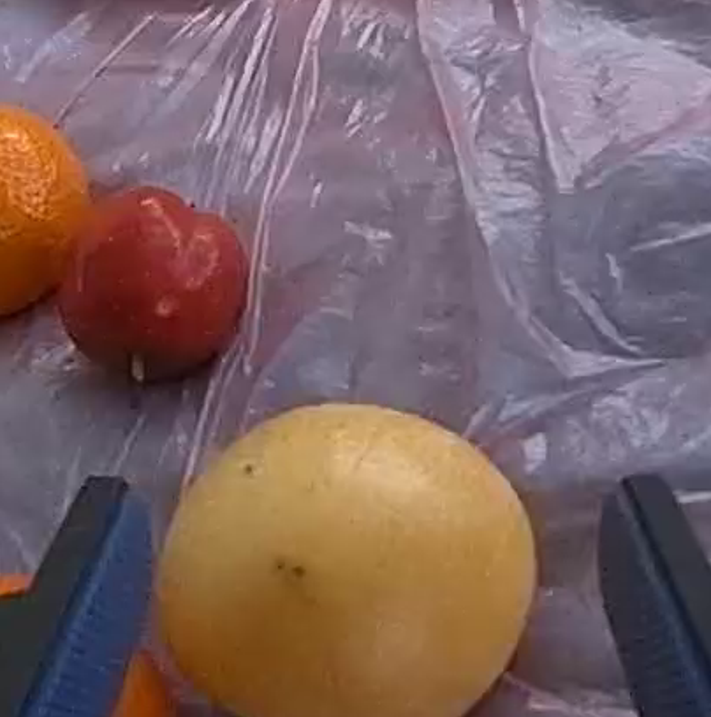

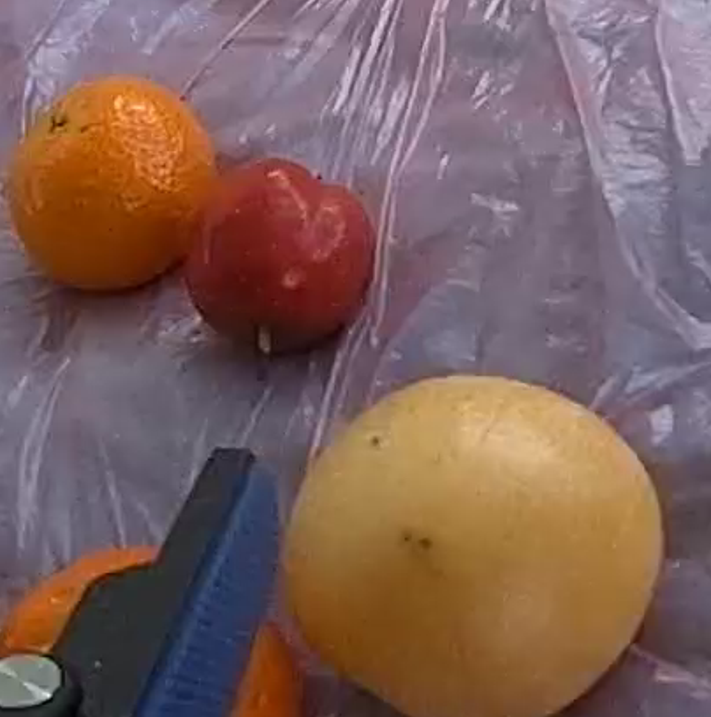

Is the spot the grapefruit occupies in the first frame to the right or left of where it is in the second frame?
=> left
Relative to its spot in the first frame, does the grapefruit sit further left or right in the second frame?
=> right
